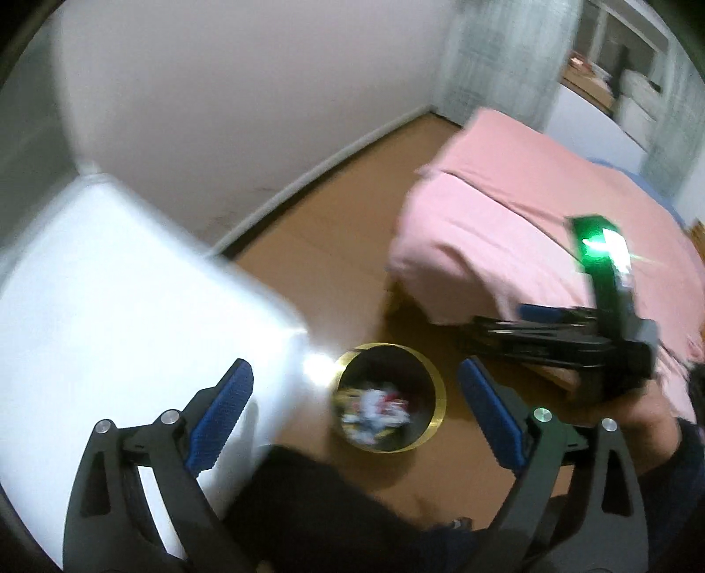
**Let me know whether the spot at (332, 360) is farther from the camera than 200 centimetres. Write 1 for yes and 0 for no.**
0

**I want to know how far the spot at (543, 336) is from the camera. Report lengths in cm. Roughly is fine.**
Somewhere near 16 centimetres.

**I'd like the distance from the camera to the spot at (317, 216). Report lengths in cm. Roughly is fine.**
Approximately 118 centimetres.

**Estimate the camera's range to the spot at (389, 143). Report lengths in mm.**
1739 millimetres from the camera.

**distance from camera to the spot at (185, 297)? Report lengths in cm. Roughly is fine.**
It's 16 centimetres away.

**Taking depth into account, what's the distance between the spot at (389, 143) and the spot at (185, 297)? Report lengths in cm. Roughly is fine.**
Approximately 192 centimetres.

